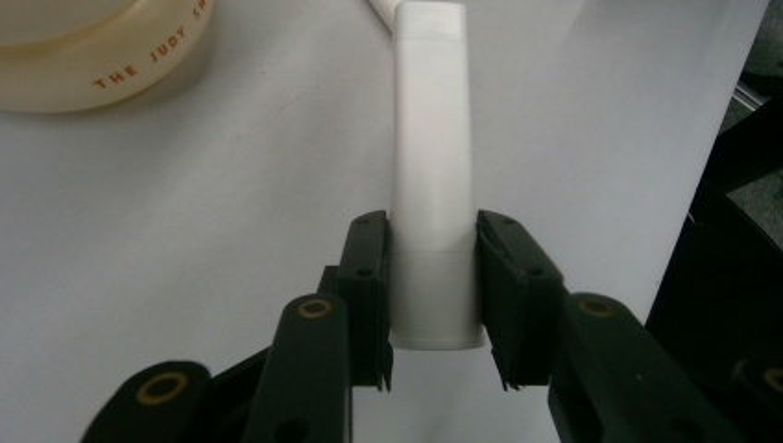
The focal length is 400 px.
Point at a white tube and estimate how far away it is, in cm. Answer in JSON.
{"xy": [433, 299], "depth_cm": 7.9}
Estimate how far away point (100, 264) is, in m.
0.128
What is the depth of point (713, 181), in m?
0.441
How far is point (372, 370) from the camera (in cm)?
7.4
